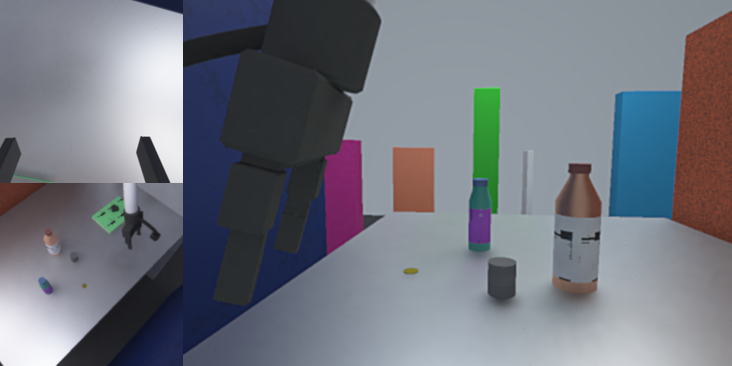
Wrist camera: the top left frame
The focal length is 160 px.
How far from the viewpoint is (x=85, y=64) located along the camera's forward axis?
20.0 cm

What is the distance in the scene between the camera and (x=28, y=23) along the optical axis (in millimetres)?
182

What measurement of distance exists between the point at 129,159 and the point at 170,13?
208mm

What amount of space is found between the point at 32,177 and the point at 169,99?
237mm

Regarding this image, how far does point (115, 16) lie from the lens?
0.19 metres

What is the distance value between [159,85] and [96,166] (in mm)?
154

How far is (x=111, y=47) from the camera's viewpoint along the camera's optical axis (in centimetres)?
19.6

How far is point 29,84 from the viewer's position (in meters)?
0.20

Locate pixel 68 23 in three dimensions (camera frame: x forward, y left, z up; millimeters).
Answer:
(185, 27, 80)

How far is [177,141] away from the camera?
0.797 feet

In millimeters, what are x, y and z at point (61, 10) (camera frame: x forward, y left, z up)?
(180, 35, 93)

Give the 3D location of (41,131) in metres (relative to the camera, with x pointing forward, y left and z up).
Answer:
(0.224, 0.072, -0.057)

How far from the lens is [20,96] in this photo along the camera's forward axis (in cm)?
20.7

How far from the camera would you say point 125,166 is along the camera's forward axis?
0.25 metres

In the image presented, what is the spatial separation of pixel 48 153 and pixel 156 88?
182 millimetres

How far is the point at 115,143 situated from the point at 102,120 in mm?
43

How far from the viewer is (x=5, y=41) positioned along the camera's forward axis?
0.19m
